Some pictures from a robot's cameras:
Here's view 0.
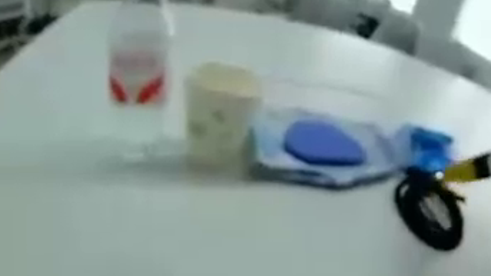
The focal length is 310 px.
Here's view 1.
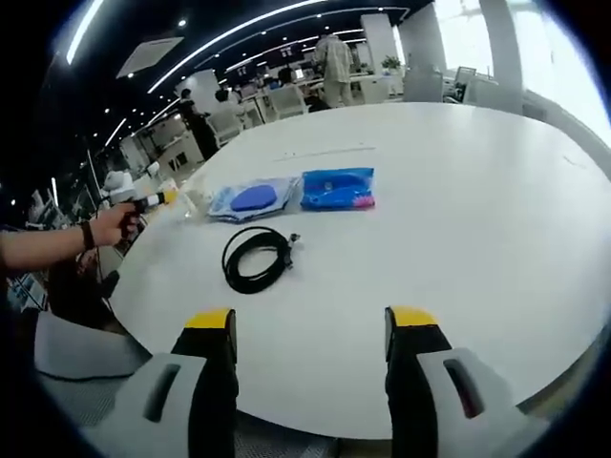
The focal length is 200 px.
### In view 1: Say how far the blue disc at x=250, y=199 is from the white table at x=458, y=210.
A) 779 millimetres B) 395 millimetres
B

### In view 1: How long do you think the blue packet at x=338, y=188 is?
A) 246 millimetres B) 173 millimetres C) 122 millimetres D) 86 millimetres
C

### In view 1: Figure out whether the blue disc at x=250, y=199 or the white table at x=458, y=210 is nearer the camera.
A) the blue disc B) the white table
B

